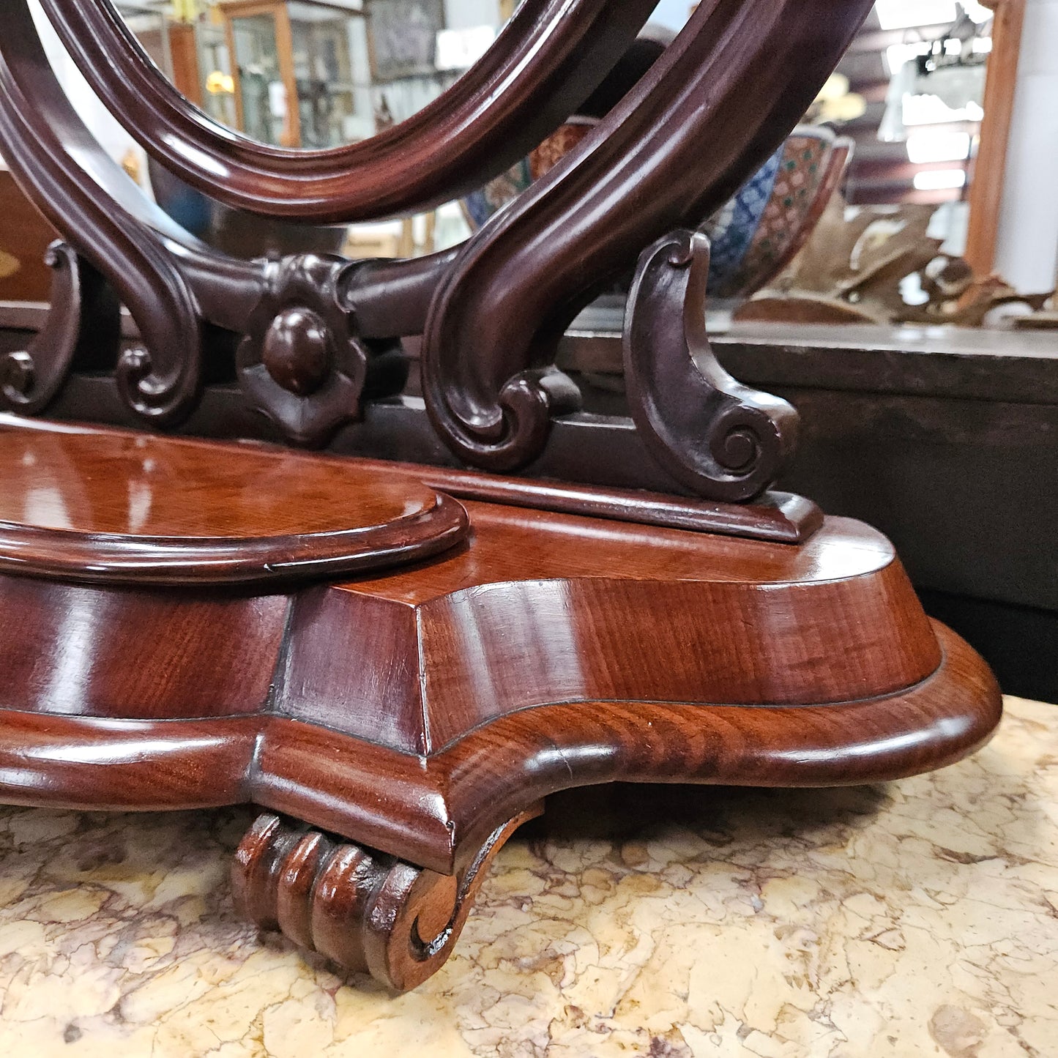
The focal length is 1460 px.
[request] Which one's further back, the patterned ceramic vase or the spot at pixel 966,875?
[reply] The patterned ceramic vase
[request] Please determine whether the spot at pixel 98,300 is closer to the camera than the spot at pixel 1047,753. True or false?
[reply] False
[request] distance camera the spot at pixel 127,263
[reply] 40 in
